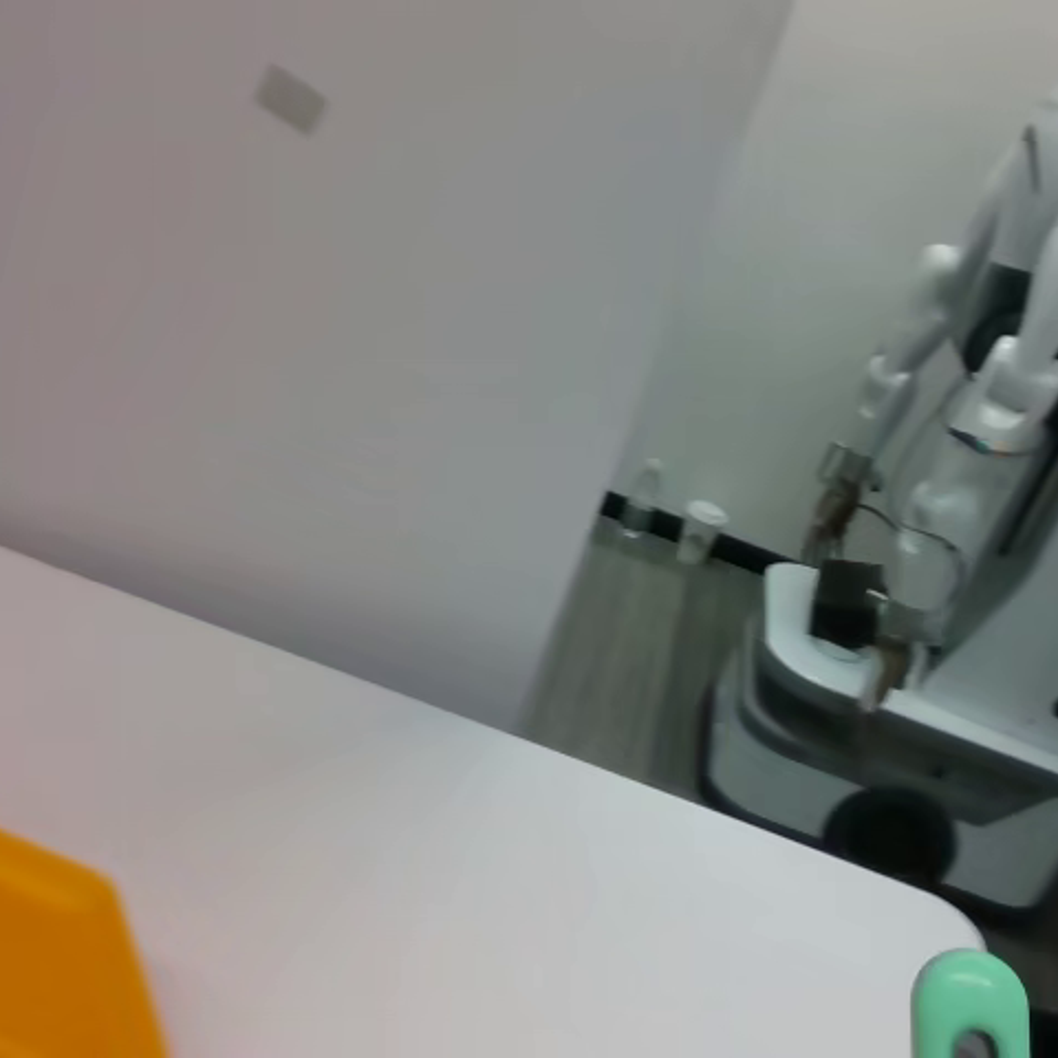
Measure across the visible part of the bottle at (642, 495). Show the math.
Physical size ≈ 17.9 cm
Opposite edges: (630, 537), (654, 459)
Size in the image = √((654 − 630)² + (537 − 459)²) = 82 px
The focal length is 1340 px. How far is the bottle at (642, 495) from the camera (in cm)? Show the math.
Depth = focal length × physical size / size in the image = 1340 × 17.9 / 82 = 292.5 cm
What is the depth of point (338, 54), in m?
0.622
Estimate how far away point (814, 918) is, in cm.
65.7
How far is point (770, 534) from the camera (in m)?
2.946
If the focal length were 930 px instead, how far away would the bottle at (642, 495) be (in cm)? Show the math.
Depth = focal length × physical size / size in the image = 930 × 17.9 / 82 = 203.0 cm
